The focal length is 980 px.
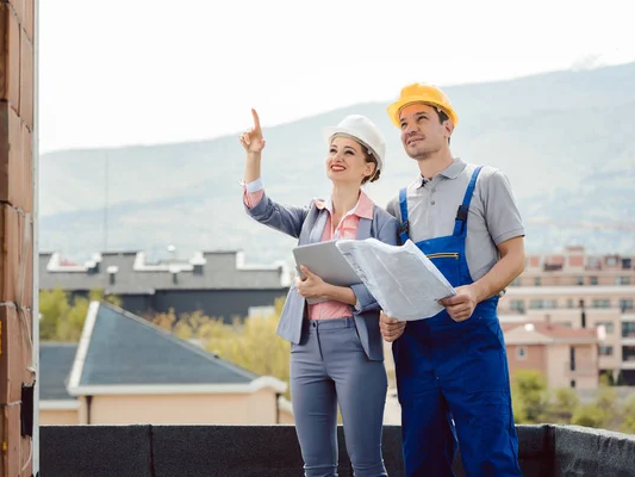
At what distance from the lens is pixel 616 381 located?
5701 centimetres

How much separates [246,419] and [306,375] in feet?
114

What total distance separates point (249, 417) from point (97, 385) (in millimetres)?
8796

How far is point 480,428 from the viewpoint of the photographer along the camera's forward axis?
1922 mm

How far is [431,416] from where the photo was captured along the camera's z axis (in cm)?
198

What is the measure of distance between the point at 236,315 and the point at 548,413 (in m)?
17.4

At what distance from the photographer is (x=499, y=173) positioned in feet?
6.56

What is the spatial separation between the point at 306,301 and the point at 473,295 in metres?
0.38

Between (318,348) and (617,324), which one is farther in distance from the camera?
(617,324)

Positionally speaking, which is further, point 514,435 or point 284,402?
point 284,402

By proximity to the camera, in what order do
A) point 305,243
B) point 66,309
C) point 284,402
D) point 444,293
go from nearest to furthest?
point 444,293
point 305,243
point 284,402
point 66,309

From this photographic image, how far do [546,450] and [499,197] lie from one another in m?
1.08

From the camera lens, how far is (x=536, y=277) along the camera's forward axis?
195 ft

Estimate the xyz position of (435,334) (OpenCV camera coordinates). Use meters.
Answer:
(0.24, 0.19, 1.96)

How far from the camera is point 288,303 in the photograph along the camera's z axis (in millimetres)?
2115

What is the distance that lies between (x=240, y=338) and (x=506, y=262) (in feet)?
158

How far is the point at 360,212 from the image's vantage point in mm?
2104

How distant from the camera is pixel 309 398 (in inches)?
80.7

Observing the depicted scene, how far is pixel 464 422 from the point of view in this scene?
6.37 feet

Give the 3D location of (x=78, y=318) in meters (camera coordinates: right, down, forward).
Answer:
(-12.22, 4.10, 50.07)

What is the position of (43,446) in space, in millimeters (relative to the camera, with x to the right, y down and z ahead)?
(-754, 572, 2700)

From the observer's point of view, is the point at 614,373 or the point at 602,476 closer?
the point at 602,476

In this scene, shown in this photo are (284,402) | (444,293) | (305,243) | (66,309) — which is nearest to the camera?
(444,293)
